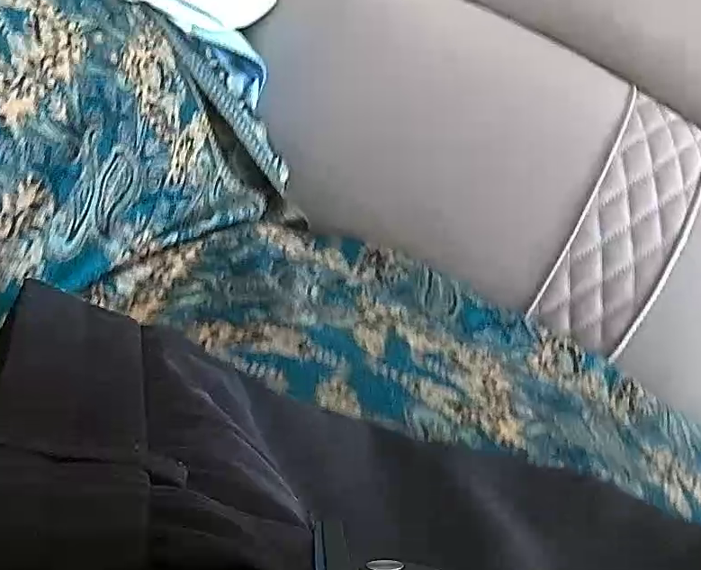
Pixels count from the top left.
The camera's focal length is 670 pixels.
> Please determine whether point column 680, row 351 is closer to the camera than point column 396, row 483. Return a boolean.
False
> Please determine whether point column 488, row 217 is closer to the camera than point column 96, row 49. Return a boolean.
False
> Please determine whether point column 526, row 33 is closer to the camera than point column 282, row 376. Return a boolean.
False
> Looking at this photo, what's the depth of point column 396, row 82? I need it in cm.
53.1
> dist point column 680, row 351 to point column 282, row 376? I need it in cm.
35.9
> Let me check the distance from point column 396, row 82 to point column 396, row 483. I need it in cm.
36.4
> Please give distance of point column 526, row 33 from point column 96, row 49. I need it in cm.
35.0
